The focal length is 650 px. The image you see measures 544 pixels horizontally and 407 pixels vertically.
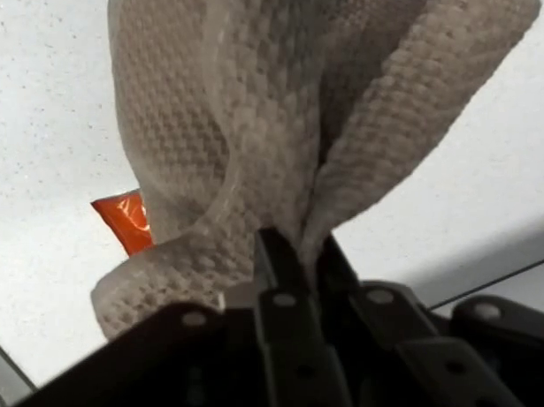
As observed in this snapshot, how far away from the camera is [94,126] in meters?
0.518

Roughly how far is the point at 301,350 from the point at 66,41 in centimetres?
42.2

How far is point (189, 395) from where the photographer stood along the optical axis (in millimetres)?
121

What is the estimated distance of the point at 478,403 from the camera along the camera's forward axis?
0.097m

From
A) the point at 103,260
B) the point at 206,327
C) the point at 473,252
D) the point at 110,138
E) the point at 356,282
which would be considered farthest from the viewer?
the point at 473,252

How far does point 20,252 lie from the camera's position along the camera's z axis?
565mm

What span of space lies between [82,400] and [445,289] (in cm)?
73.0

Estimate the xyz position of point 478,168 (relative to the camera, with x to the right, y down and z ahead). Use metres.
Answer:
(0.203, -0.035, 0.686)

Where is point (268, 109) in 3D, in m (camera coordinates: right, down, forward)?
(-0.001, -0.021, 0.144)

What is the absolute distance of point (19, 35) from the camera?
455mm

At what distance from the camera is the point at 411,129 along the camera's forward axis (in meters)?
0.149

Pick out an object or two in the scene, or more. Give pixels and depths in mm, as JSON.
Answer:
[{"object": "towel", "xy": [271, 86], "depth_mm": 143}]

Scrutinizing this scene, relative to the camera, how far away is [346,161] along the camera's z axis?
0.149 meters

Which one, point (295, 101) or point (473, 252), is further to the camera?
point (473, 252)

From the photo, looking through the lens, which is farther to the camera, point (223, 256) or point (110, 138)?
point (110, 138)

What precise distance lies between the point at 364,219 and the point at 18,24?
1.271 ft

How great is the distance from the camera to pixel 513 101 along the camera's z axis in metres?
0.647

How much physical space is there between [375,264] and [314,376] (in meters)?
0.634
